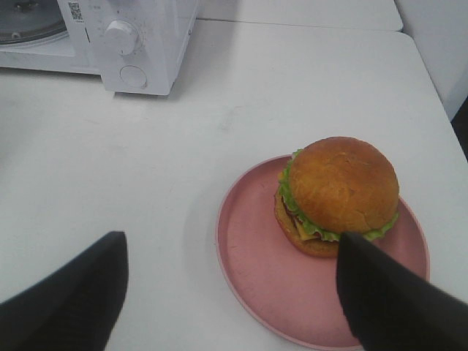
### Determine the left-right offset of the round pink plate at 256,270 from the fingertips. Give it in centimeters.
Right: 2.6 centimetres.

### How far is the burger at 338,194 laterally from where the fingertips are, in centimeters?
Right: 9.3 centimetres.

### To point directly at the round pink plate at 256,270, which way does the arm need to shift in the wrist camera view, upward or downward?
Down.

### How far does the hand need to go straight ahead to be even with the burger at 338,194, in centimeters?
18.1 centimetres.

